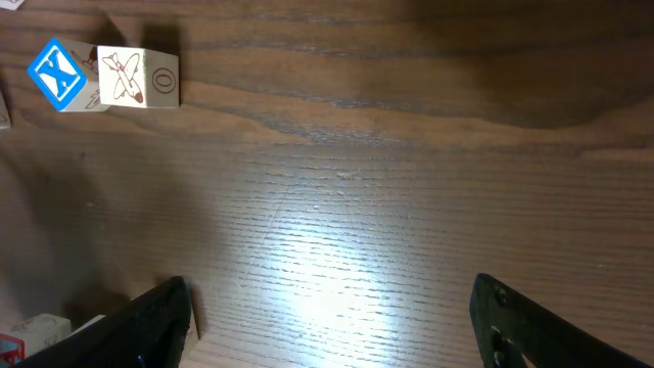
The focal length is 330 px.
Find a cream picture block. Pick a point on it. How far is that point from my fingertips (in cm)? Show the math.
Where the fingertips would meet: pixel (323, 304), depth ~ 9.5 cm
Cream picture block: pixel (139, 71), depth ~ 17.0 cm
Forward = object depth - fingertip depth = 17.0 - 9.5 = 7.5 cm
Right of the fingertips ~ -9.5 cm
Down from the fingertips ~ -9.2 cm
Distance = sqrt(forward**2 + right**2 + down**2) = sqrt(7.5**2 + (-9.5)**2 + (-9.2)**2) = 15.2 cm
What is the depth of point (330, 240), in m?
0.200
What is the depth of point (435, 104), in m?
0.172
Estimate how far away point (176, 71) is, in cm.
19.3
